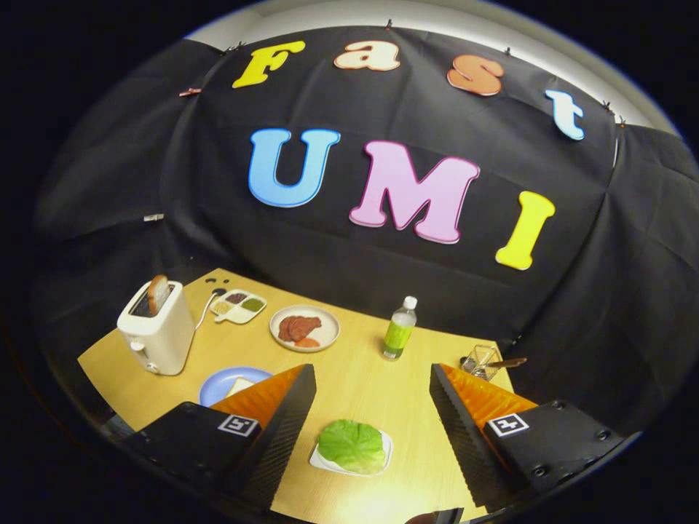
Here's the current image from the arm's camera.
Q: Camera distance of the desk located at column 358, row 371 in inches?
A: 21.2 inches.
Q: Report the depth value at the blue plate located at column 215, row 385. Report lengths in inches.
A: 15.3 inches.
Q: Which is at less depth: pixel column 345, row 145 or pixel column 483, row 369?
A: Pixel column 483, row 369.
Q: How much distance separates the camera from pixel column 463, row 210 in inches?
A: 25.9 inches.
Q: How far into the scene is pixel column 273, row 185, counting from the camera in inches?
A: 30.3 inches.
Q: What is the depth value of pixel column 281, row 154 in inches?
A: 28.5 inches.
